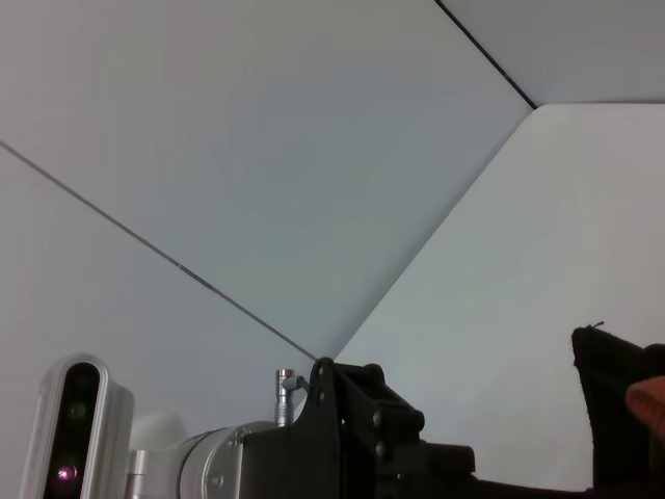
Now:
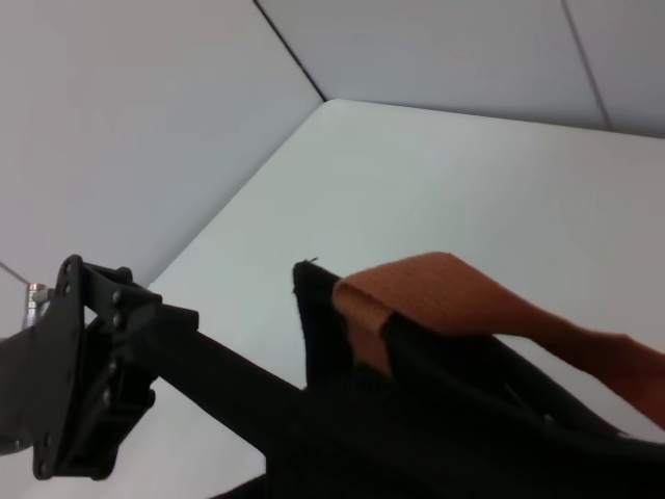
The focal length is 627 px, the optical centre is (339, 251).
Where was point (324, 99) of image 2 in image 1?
[533, 106]
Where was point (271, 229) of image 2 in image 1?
[491, 253]
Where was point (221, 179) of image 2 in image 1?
[432, 204]
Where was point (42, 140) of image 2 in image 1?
[266, 187]
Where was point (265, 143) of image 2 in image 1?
[474, 162]
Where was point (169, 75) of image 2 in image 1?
[376, 107]
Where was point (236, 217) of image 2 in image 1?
[450, 242]
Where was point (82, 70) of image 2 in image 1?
[296, 115]
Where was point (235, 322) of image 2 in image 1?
[462, 357]
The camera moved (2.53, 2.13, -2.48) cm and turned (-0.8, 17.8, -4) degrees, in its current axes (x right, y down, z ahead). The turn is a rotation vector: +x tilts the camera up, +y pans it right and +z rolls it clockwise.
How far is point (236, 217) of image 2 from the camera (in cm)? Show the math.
Match in image 1: (450, 242)
Lens distortion: small
With the camera's turn undone = (450, 242) rotated by (0.8, -17.8, 4) degrees = (254, 234)
Parallax in x = 254 - 236 = 18 px
Pixels from centre = 254 - 339 = -85 px
Depth = (focal length × move right - pixels from centre × move ahead) / parallax = (627 × 2.53 - (-85) × (-2.48)) / 18 = (1586.31 - 210.8) / 18 = 1375.51 / 18 = 76.4 cm
